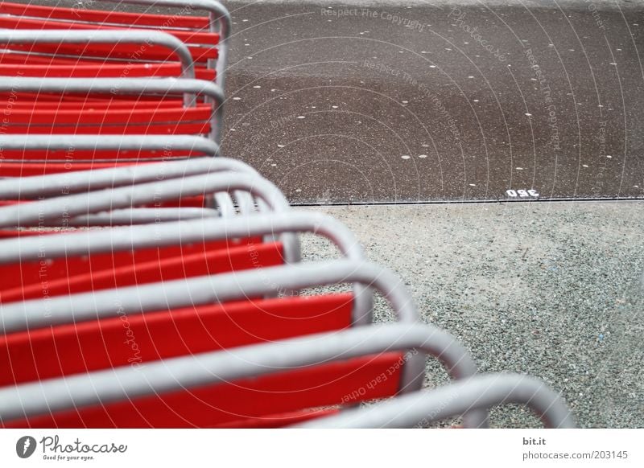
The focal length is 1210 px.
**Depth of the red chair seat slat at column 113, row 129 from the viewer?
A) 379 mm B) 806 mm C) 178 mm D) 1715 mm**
D) 1715 mm

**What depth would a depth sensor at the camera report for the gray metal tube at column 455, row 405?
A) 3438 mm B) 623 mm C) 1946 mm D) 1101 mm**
D) 1101 mm

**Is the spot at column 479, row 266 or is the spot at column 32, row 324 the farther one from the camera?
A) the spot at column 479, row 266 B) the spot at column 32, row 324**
A) the spot at column 479, row 266

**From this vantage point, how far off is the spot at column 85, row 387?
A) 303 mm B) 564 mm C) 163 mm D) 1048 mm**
D) 1048 mm

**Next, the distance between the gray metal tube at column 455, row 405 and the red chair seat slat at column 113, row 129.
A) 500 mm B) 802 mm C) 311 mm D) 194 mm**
B) 802 mm

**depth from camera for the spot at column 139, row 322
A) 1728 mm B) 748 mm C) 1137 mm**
C) 1137 mm

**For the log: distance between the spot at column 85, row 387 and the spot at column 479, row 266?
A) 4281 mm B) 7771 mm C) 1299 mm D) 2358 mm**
C) 1299 mm

